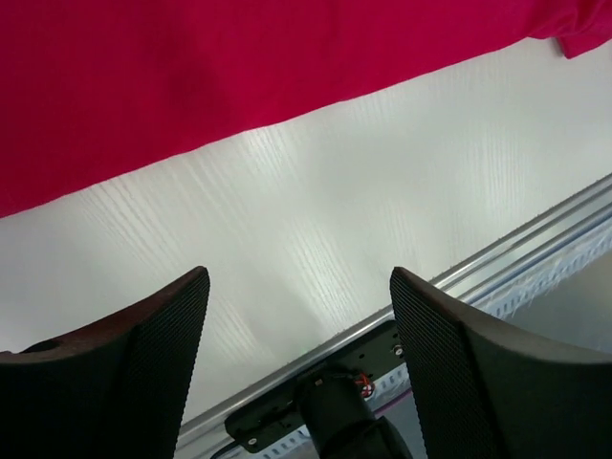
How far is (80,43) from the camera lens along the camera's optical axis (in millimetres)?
175

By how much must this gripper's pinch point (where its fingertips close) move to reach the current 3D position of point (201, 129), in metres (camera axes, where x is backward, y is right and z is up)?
(-0.065, -0.057, 0.077)

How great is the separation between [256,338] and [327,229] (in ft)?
0.374

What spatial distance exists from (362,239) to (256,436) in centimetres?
23.7

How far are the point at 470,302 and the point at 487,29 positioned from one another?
0.283m

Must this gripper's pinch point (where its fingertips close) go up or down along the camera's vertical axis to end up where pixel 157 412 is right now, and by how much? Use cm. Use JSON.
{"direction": "down", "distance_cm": 2.9}

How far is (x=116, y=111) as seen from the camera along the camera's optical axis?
194mm

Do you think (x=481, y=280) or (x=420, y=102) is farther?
(x=481, y=280)

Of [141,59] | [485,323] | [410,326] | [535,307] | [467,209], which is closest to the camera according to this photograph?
[485,323]

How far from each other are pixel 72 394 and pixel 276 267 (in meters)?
0.231

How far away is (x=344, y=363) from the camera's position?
37.9cm

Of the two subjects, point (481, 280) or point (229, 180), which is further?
point (481, 280)

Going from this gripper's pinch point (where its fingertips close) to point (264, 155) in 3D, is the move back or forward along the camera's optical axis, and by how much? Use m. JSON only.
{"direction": "forward", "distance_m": 0.093}

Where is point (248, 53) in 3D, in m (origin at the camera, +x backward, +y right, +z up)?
(-0.205, -0.032, 0.098)

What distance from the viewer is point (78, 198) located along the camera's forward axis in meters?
0.212

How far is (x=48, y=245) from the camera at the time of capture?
21.8cm

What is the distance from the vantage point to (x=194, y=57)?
19.5 centimetres

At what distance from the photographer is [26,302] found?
230 mm

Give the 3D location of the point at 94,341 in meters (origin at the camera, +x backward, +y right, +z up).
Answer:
(-0.078, -0.044, -0.023)

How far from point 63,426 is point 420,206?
11.69 inches

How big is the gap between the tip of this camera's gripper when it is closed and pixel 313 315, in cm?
19.5

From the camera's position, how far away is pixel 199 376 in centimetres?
31.9

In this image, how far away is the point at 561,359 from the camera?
6.1 centimetres

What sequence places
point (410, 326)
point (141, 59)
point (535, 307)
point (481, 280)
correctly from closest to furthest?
point (410, 326)
point (141, 59)
point (481, 280)
point (535, 307)

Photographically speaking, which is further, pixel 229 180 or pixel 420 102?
pixel 420 102

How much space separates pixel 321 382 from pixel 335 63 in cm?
28.4

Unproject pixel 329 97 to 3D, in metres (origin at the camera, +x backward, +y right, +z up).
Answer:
(-0.235, 0.014, 0.084)
